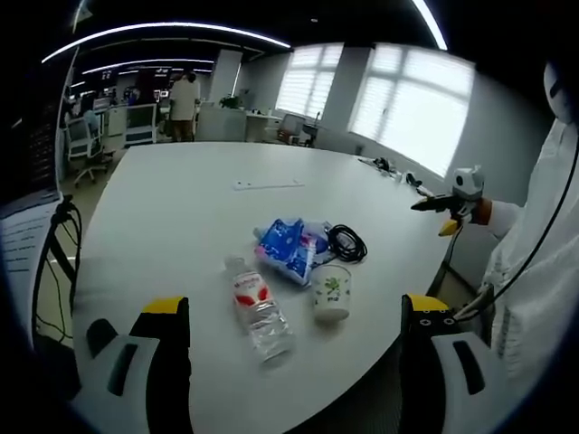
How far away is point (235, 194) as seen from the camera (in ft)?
1.783

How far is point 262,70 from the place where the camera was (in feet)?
14.713

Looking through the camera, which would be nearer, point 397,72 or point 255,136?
point 397,72

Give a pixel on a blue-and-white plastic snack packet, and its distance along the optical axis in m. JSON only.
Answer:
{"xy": [288, 248], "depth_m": 0.354}

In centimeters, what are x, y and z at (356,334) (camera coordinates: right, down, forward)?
(10.3, 20.1, 26.2)

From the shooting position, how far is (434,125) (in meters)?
1.769

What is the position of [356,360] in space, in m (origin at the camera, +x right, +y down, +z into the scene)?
(0.095, 0.224, 0.220)

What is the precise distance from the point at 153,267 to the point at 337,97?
3539 mm

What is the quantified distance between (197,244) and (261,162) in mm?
592

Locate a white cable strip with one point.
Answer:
(267, 184)

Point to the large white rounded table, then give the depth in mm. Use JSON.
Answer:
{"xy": [181, 208], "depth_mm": 421}

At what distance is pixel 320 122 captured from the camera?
10.735 ft

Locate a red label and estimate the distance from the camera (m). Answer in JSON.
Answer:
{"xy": [251, 289], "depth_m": 0.237}

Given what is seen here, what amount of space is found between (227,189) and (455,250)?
259.7 centimetres

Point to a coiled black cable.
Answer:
(348,242)

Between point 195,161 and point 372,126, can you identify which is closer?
point 195,161

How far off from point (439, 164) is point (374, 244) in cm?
221.1

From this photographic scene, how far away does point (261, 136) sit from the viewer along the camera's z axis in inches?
128.18

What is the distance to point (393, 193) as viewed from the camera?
1.018 metres

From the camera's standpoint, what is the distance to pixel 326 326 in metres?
0.267

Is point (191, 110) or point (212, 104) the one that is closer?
point (191, 110)

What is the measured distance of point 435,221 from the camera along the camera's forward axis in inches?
34.33
